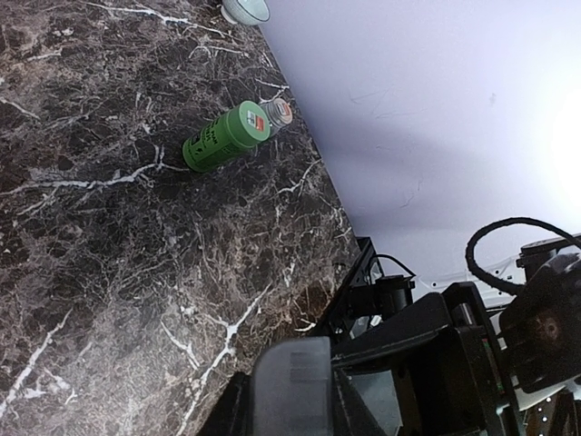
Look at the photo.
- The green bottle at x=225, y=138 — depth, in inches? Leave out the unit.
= 13.0
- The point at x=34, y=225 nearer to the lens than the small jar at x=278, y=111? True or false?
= True
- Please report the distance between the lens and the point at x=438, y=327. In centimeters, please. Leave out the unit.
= 12.4
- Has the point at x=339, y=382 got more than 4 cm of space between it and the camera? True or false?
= True
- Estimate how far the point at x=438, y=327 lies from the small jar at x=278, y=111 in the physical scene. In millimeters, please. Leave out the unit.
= 339
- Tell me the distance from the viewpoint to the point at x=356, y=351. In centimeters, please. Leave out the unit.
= 12.3
